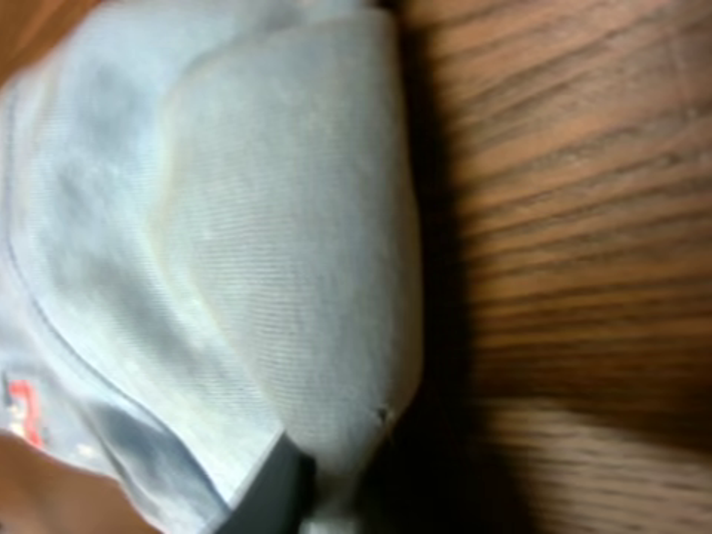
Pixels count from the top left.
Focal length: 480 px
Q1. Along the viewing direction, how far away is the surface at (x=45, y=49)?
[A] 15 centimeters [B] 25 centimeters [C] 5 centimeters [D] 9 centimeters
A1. [A]

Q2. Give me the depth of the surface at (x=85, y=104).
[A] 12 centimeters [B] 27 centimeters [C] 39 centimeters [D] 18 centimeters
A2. [A]

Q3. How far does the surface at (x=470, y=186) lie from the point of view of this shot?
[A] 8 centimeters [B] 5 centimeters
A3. [A]

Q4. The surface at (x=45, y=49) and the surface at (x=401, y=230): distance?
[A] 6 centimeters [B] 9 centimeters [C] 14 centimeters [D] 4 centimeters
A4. [C]

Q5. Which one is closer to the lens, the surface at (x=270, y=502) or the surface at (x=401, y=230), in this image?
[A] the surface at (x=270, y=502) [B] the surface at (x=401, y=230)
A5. [A]

